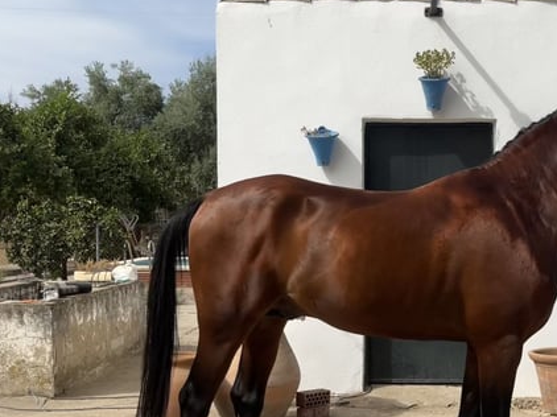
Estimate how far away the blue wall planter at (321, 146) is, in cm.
659.0
